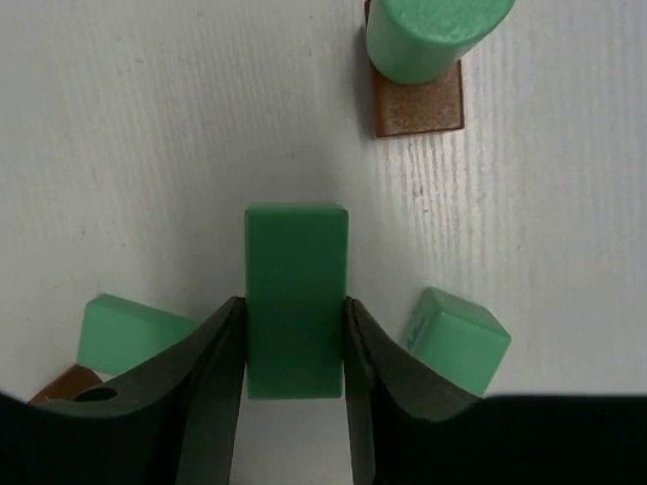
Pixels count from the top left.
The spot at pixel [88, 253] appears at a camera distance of 0.205 metres.
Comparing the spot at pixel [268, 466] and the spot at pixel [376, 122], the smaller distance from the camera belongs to the spot at pixel [376, 122].
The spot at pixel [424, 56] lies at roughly 0.111 metres from the camera.
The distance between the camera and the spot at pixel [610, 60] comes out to 0.178 metres.
